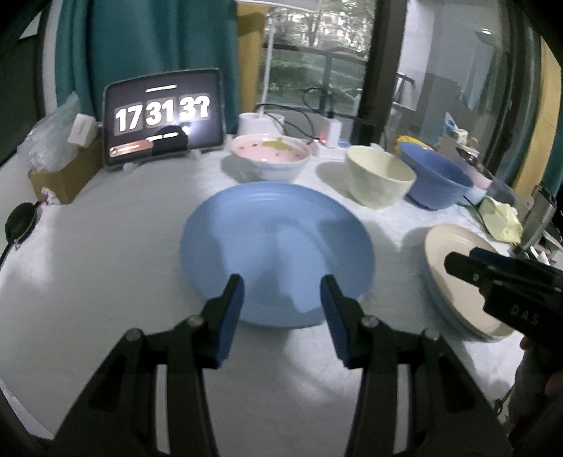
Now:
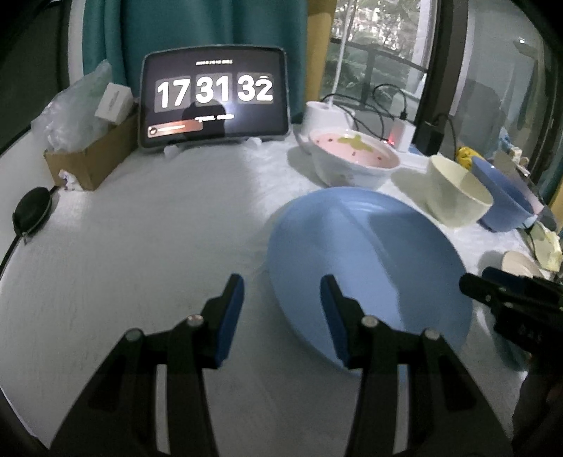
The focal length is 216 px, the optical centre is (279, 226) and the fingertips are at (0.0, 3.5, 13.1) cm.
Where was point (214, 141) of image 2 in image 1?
[163, 156]
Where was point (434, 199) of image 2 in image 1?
[352, 185]
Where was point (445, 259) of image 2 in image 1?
[353, 235]
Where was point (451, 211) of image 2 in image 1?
[369, 194]
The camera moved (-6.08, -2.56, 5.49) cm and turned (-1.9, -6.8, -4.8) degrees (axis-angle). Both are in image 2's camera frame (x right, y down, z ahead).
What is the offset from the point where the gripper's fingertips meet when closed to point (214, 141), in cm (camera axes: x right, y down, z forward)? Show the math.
In image 1: (163, 156)
Lens distortion: too large to triangulate
Estimated depth ≈ 30.8 cm
Right of the camera ≈ -10.1 cm
Down from the camera ≈ -13.4 cm
From the fingertips = (right, down, depth) − fingertips = (-10.1, -13.4, 30.8) − (0.0, 3.5, 13.1) = (-10.1, -16.9, 17.7) cm
If I closed now, would that point be between the fingertips? no
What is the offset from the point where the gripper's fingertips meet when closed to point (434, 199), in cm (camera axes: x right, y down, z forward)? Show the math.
In image 1: (352, 185)
Lens distortion: too large to triangulate
Estimated depth ≈ 23.6 cm
Right of the camera ≈ 20.9 cm
Down from the camera ≈ -3.7 cm
From the fingertips = (right, down, depth) − fingertips = (20.9, -3.7, 23.6) − (0.0, 3.5, 13.1) = (20.9, -7.2, 10.5) cm
If I closed now, would that point be between the fingertips? no
